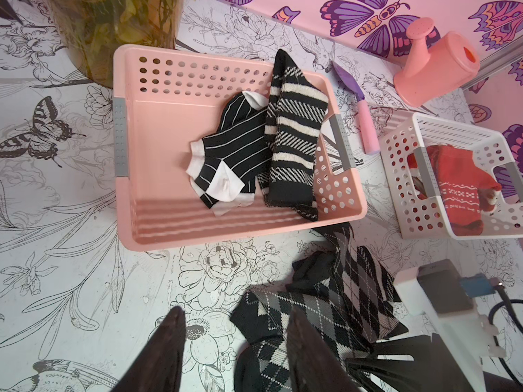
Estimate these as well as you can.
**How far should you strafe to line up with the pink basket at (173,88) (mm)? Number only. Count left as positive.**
+87

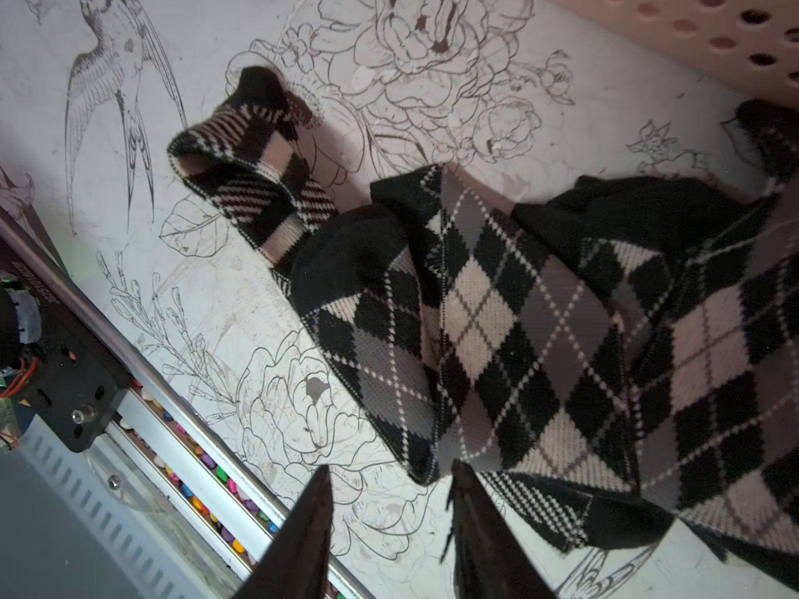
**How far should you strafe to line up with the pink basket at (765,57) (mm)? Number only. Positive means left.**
-139

